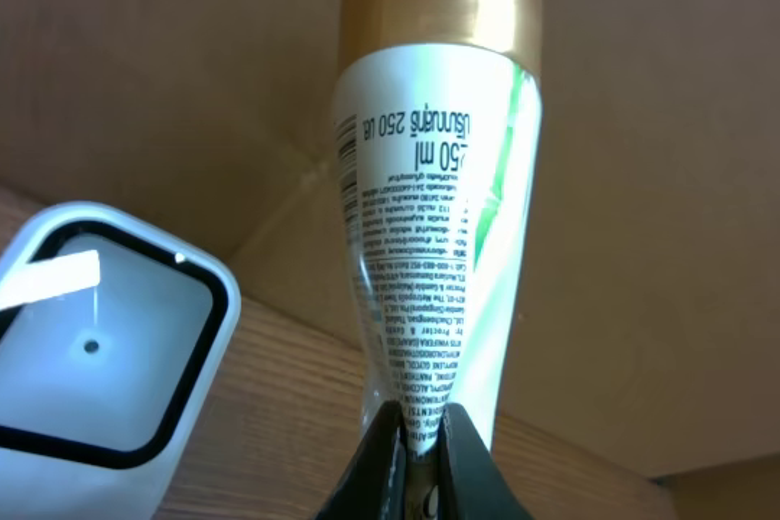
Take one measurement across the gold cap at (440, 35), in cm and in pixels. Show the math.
Physical size ≈ 4.6 cm
Endpoints: (341, 32), (541, 39)
Size in pixels = √((541 - 341)² + (39 - 32)²) = 200 px
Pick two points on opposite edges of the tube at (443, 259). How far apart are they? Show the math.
Physical size ≈ 3.7 cm
Endpoints: (350, 259), (520, 259)
Size in pixels = 520 - 350 = 170 px
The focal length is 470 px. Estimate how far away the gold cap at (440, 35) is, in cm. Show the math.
Depth = focal length × physical size / size in pixels = 470 × 4.6 / 200 = 10.8 cm
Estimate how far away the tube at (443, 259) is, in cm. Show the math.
Depth = focal length × physical size / size in pixels = 470 × 3.7 / 170 = 10.2 cm
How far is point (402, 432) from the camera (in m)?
0.09
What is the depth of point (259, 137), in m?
0.25
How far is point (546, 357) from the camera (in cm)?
41.6
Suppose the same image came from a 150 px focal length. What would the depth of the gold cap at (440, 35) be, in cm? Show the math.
Depth = focal length × physical size / size in pixels = 150 × 4.6 / 200 = 3.5 cm
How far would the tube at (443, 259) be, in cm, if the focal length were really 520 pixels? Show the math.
Depth = focal length × physical size / size in pixels = 520 × 3.7 / 170 = 11.3 cm
